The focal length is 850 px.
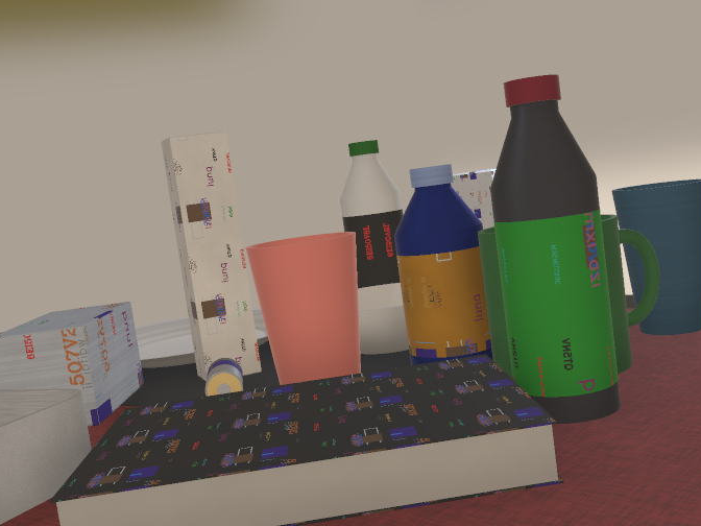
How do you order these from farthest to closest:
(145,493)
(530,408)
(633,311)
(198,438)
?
(633,311) > (198,438) > (530,408) > (145,493)

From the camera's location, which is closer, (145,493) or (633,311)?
(145,493)

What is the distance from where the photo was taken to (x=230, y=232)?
67.6cm

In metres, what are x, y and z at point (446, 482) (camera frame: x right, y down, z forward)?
(0.042, 0.096, 0.371)

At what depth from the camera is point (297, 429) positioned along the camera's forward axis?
414 mm

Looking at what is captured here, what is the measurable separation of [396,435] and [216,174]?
0.35 metres

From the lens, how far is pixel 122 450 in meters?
0.42

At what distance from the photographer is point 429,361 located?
0.59m

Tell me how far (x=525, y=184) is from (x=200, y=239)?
30.8 cm

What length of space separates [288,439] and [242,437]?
0.03m

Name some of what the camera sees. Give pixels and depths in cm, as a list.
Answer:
- cup (673, 249): 60.6 cm
- box (73, 356): 58.8 cm
- bottle (371, 215): 84.3 cm
- battery (223, 377): 58.6 cm

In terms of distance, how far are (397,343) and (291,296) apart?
0.591 feet

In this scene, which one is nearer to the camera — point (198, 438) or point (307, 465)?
point (307, 465)

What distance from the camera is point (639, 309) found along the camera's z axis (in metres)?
0.58

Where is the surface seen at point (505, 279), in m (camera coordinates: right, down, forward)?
(0.085, 0.009, 0.465)

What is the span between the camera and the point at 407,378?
0.48 m

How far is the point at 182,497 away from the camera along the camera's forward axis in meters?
0.37

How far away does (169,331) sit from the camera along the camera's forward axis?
91.5cm
